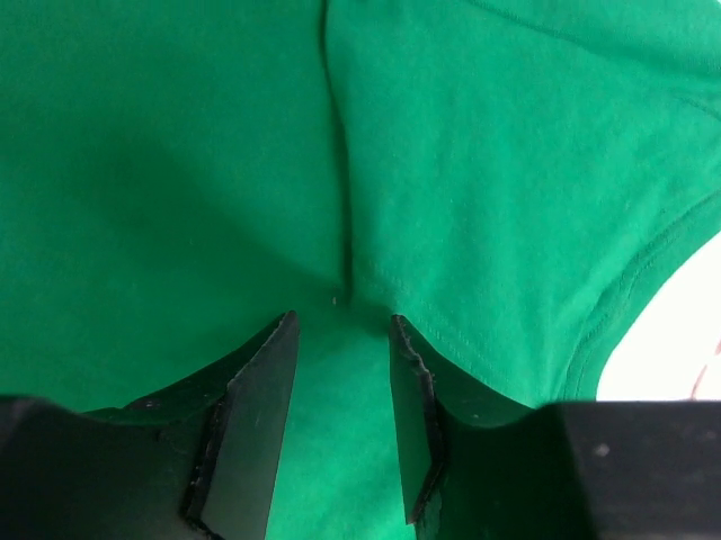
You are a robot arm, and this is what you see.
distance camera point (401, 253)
148 mm.
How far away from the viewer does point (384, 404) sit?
173 mm.
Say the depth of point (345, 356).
158 mm.
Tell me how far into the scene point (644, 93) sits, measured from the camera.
172 mm.
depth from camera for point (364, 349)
160 mm.
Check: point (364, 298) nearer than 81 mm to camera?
No.
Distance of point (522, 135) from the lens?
159 mm.
